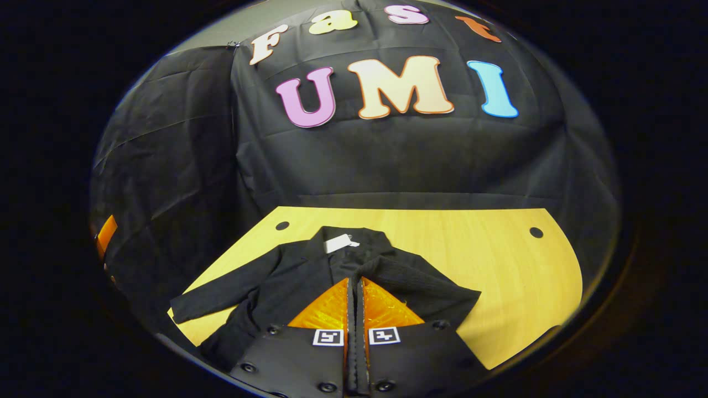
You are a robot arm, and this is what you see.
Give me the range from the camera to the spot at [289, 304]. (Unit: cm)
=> 31.3 cm
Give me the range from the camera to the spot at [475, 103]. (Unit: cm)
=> 42.1 cm
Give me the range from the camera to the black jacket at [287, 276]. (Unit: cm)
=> 39.4 cm
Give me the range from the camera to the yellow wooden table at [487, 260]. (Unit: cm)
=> 31.2 cm
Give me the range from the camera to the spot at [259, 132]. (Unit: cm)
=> 78.9 cm
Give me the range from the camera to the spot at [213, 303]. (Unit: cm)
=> 30.3 cm
